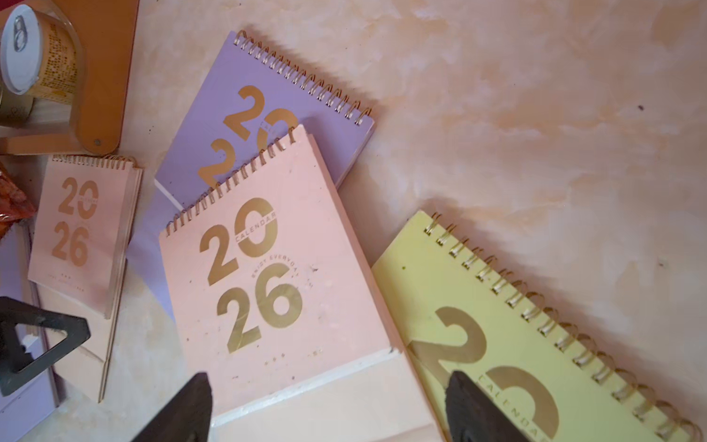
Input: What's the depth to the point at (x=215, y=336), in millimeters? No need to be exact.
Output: 219
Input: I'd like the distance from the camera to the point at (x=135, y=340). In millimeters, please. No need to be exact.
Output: 276
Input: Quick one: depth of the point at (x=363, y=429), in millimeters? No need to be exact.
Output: 188
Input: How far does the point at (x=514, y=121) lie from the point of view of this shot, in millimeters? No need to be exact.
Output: 185
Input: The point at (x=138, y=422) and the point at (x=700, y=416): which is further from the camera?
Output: point at (x=138, y=422)
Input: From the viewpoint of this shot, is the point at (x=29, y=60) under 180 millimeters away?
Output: No
